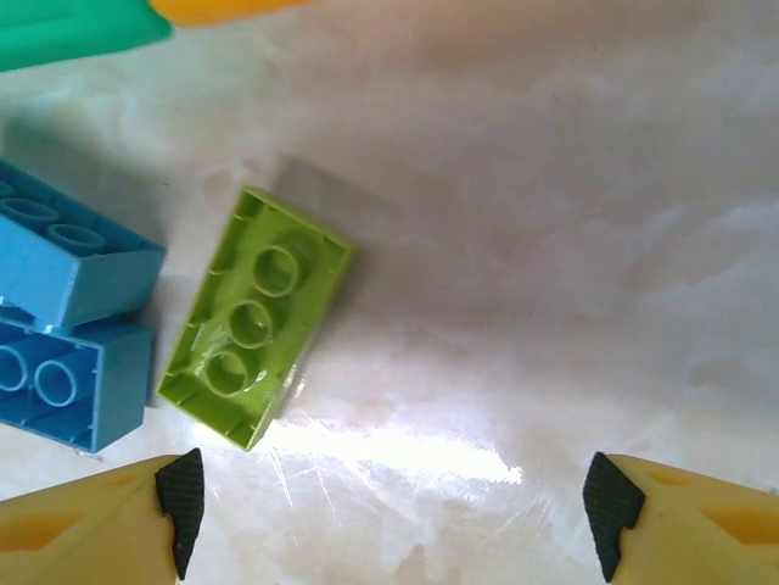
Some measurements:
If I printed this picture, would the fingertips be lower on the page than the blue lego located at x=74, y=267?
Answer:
Yes.
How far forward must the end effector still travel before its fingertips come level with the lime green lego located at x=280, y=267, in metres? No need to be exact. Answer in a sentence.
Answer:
The approach depth from the fingertips to the lime green lego located at x=280, y=267 is about 0.05 m.
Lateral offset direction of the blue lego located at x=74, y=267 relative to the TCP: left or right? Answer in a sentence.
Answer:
The blue lego located at x=74, y=267 lies to the gripper's left.
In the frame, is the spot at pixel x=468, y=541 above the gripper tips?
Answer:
No.
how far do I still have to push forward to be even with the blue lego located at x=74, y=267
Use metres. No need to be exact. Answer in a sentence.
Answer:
The forward distance from the fingertips along the gripper's axis to the blue lego located at x=74, y=267 is 0.03 m.
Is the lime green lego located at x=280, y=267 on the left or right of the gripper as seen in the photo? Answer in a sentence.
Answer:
To grasp the lime green lego located at x=280, y=267, the jaws have to slide left.
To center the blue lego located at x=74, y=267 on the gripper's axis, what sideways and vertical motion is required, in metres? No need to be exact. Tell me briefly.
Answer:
It's 0.07 m to the left and 0.03 m up.
